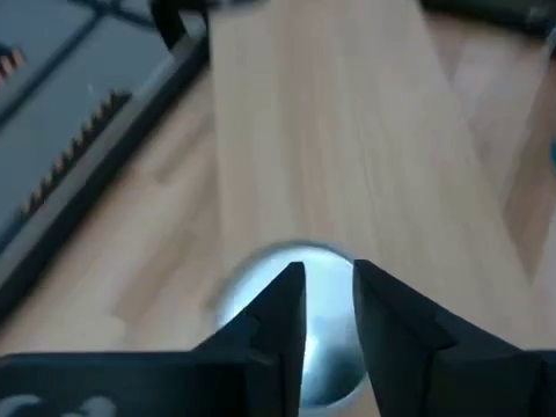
Where in the image can you see the shelf board?
[324, 139]
I want the one farther from the camera, the spot at [421, 395] or the spot at [51, 276]. Reply in plain English.
It would be the spot at [51, 276].
is the spot at [370, 198] more distant from the lens than the spot at [43, 97]
Return a boolean.
false
